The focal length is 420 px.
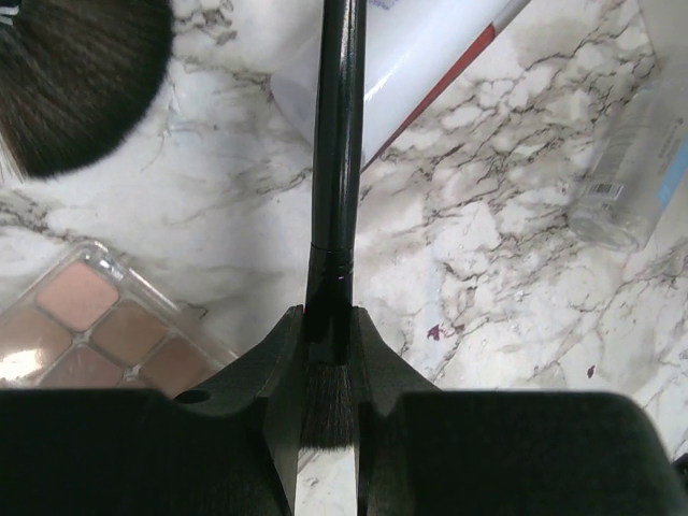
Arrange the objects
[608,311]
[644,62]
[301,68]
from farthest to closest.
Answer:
[608,311] → [644,62] → [301,68]

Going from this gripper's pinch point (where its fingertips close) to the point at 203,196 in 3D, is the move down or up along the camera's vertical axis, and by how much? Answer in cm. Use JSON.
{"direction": "up", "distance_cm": 4.4}

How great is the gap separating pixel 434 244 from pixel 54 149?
6.30 inches

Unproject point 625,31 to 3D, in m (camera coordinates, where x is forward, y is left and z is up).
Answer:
(0.242, -0.161, 0.134)

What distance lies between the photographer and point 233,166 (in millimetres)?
160

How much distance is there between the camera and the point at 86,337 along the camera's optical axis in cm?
14.6

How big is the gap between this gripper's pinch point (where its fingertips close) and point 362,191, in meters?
0.065

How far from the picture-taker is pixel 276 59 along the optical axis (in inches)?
6.27

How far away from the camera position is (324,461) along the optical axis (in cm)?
20.9

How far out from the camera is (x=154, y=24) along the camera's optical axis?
0.445 ft

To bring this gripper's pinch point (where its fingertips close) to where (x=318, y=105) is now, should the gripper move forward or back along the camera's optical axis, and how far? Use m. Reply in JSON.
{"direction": "back", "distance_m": 0.029}

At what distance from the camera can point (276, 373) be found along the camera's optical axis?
0.088m

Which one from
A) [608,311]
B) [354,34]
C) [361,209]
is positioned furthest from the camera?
[608,311]

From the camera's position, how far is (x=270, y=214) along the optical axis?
0.171 m

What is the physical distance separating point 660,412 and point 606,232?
22.7 cm

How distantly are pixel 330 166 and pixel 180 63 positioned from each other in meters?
0.071

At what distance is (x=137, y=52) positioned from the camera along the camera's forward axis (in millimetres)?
133

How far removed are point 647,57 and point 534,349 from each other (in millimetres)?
192

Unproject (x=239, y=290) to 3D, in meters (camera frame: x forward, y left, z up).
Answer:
(0.171, 0.044, -0.011)

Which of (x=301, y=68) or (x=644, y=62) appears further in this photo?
(x=644, y=62)

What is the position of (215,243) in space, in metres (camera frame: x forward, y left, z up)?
(0.163, 0.051, 0.008)

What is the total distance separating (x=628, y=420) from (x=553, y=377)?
0.279 meters

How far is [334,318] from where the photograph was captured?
0.140m

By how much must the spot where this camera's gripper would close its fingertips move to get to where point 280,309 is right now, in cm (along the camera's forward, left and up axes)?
(3.2, 2.2, -0.1)

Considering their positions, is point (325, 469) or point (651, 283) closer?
point (325, 469)

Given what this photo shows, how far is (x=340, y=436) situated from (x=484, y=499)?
0.123 meters

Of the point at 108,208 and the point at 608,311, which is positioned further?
the point at 608,311
